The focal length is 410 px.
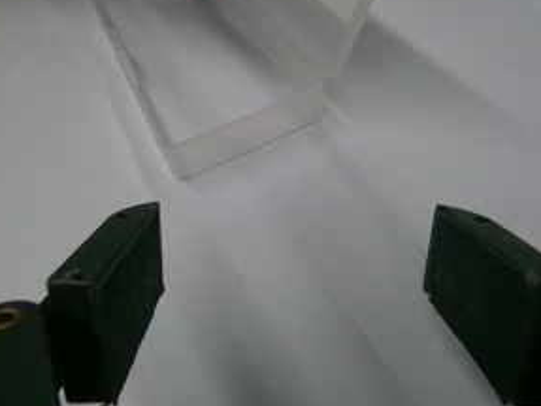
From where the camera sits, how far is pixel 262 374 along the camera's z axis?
0.401 feet

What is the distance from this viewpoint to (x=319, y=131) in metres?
0.17

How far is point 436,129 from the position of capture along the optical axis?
17.0 centimetres

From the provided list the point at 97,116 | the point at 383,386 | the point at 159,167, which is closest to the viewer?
the point at 383,386

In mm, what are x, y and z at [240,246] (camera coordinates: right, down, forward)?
(-11, 15, 147)

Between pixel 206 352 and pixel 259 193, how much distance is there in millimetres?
61

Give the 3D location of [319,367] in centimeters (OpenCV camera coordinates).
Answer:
(1.4, 4.8, 12.2)

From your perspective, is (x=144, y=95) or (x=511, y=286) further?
(x=144, y=95)

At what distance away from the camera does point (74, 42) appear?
0.23 m

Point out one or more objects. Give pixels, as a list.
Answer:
- clear case (251, 95)

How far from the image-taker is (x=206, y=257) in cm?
14.6

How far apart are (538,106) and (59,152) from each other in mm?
207

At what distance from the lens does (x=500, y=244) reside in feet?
0.26

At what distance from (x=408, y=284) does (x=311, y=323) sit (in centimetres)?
3.4

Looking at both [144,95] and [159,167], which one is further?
[144,95]

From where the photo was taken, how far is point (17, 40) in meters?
0.24

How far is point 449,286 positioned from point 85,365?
0.246 ft

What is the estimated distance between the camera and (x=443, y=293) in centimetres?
9.5
